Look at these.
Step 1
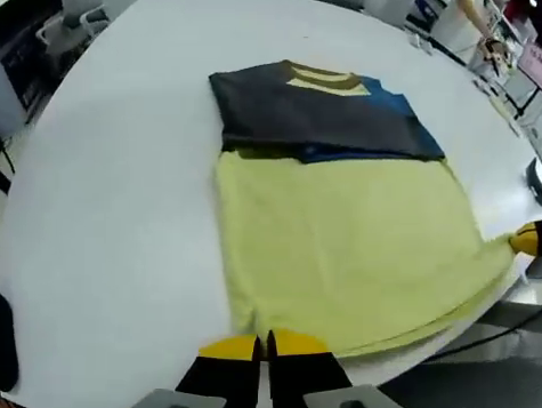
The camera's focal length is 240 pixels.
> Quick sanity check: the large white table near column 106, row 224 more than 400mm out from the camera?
No
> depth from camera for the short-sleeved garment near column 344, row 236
209mm
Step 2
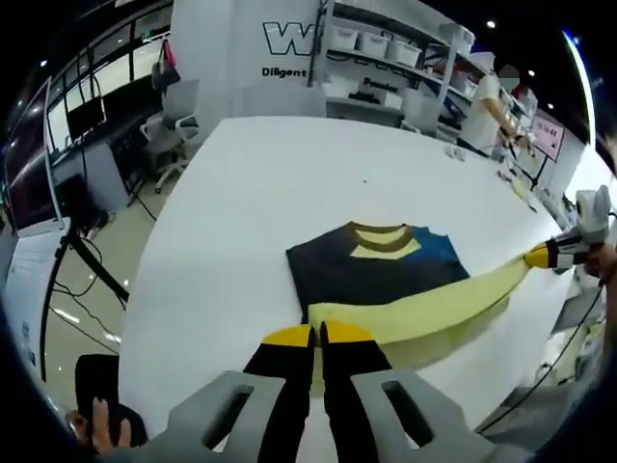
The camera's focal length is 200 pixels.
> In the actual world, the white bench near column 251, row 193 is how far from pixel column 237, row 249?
151mm
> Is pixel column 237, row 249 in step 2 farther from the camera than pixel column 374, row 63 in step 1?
No
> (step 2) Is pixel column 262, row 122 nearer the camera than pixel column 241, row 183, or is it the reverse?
Pixel column 241, row 183
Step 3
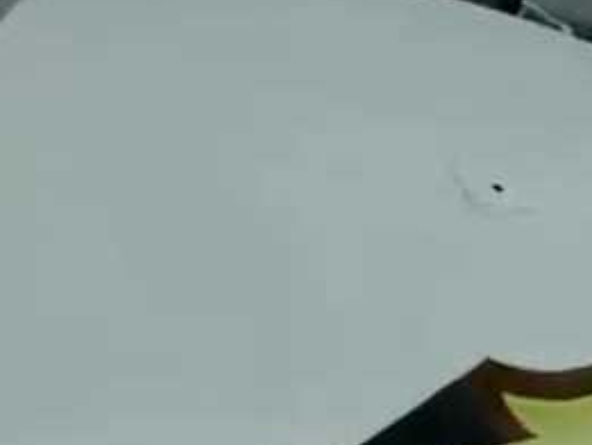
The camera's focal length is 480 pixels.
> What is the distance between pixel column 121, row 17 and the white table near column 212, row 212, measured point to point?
364mm
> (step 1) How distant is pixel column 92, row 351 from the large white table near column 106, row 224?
110mm
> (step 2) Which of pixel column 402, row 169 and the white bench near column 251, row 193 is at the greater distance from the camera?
Pixel column 402, row 169
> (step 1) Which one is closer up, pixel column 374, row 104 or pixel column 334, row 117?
Pixel column 334, row 117
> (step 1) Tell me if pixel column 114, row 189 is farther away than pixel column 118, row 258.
Yes
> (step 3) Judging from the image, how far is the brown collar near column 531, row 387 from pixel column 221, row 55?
389mm
